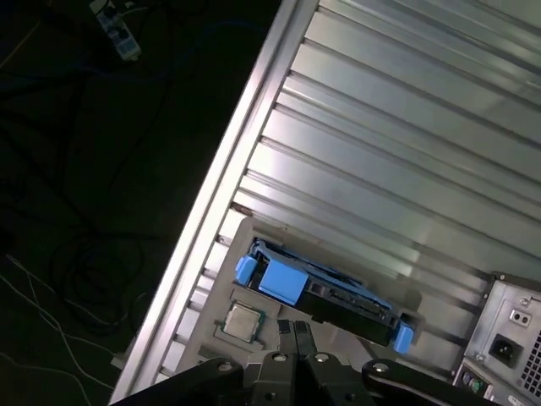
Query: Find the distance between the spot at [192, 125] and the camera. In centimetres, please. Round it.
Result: approximately 118 centimetres
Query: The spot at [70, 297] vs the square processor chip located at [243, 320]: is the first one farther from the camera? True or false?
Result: true
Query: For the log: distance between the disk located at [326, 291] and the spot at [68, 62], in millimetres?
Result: approximately 1321 millimetres
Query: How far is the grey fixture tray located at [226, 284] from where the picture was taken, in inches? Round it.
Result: approximately 14 inches
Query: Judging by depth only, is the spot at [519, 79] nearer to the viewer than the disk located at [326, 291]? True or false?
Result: false
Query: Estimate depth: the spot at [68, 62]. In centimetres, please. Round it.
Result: approximately 115 centimetres
